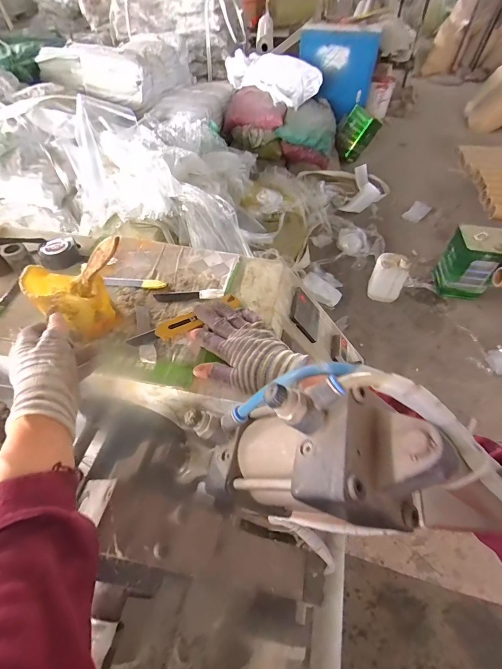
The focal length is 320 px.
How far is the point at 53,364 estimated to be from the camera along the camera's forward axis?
30.2cm

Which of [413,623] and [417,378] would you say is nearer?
[413,623]

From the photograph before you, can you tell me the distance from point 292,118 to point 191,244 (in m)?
1.239

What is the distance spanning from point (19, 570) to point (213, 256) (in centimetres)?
47.0

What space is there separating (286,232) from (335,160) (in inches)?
44.13

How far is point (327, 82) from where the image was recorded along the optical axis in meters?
2.301

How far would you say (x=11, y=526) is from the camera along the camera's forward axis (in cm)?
20.6

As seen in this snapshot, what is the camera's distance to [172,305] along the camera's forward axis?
0.486 m

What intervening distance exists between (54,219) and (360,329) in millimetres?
1911

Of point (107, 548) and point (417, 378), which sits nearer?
point (107, 548)

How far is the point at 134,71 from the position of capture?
6.567 feet

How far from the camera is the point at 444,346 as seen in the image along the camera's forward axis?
165.3cm

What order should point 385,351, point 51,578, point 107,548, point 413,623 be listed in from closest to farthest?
point 51,578 → point 107,548 → point 413,623 → point 385,351

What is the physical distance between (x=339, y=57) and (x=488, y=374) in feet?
7.468

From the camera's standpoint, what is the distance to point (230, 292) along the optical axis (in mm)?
497

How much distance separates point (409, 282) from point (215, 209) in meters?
1.235

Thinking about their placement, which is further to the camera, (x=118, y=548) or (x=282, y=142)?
(x=282, y=142)

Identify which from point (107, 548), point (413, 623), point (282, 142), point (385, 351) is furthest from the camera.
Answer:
point (282, 142)

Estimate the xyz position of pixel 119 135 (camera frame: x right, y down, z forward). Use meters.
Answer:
(-0.751, -1.139, 1.810)

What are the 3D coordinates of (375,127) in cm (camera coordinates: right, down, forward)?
(92.1, -153.3, 233.9)

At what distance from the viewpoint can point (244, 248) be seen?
5.967 ft

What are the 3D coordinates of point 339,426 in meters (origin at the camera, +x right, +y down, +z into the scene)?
(0.052, 0.053, 0.184)

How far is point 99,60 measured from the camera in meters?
1.989
